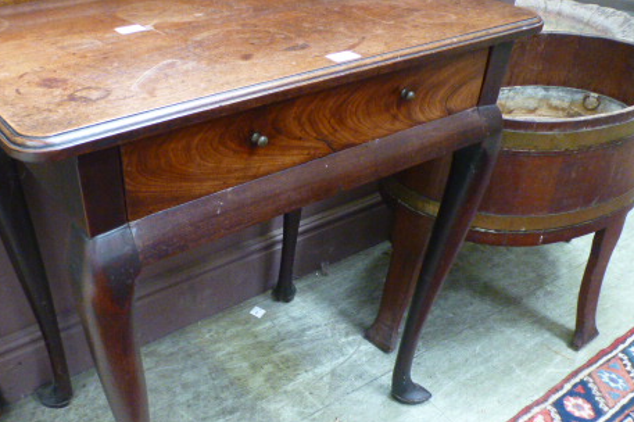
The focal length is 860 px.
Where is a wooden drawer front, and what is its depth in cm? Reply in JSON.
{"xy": [292, 133], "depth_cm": 107.5}
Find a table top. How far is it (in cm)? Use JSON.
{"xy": [194, 47], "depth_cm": 109.2}
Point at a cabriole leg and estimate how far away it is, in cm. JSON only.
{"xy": [121, 368], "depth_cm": 109.8}
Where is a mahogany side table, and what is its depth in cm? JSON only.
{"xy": [222, 131], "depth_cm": 101.8}
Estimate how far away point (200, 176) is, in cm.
103.4
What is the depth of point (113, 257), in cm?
99.5
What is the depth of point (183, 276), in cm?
179.5
